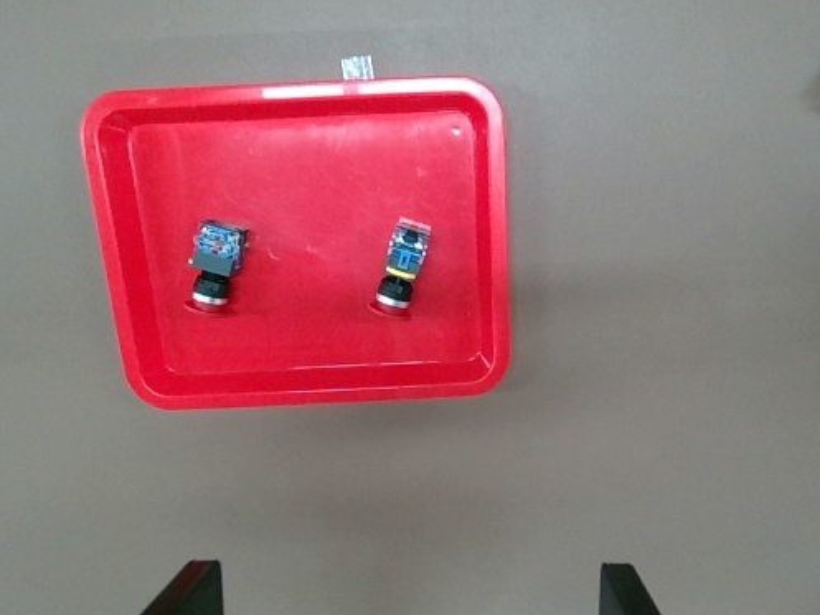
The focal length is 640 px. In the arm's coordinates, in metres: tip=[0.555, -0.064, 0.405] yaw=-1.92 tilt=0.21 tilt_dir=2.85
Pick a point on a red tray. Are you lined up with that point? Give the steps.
Red tray: pixel (301, 180)
Spot straight below the gripper: (435, 270)
Gap right in the image ~ -0.110 m
Gap up in the image ~ 0.078 m
Image right, in the arm's axes = (cos(yaw), sin(yaw)) = (cos(-1.92), sin(-1.92)) = (-0.342, -0.940)
Image up, in the arm's axes = (-sin(yaw), cos(yaw)) = (0.940, -0.342)
Move = gap right * image right + gap up * image up = -0.110 * (-0.342, -0.940) + 0.078 * (0.940, -0.342) = (0.111, 0.077) m
Goal = tip + move = (0.555, -0.064) + (0.111, 0.077) = (0.666, 0.013) m
Length of the move = sqrt(0.111**2 + 0.077**2) = 0.135 m
Lined up (within 0.02 m)? 0.135 >= 0.02, so no
